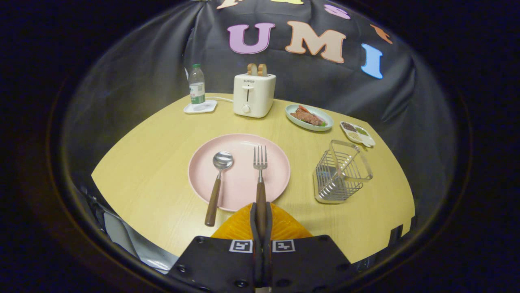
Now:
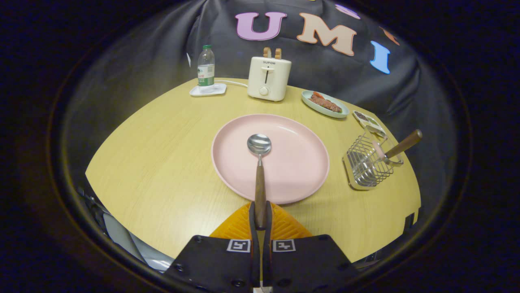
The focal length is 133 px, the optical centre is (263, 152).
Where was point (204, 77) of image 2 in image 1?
[195, 95]
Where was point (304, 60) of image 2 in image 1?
[294, 70]
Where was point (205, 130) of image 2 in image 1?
[191, 146]
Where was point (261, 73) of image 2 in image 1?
[243, 92]
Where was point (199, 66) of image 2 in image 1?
[190, 85]
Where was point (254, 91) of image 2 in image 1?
[238, 109]
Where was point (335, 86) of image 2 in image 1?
[327, 96]
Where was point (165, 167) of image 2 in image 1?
[158, 177]
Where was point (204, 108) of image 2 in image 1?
[194, 126]
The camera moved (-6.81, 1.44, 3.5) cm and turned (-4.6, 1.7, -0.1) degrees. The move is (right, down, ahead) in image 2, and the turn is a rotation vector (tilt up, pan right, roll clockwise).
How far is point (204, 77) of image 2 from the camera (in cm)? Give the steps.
Same point in image 1: (195, 95)
Lens distortion: too large to triangulate
Depth by eye ≈ 33.8 cm
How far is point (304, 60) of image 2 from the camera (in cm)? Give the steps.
Same point in image 1: (294, 70)
Lens distortion: too large to triangulate
Depth by eye ≈ 51.9 cm
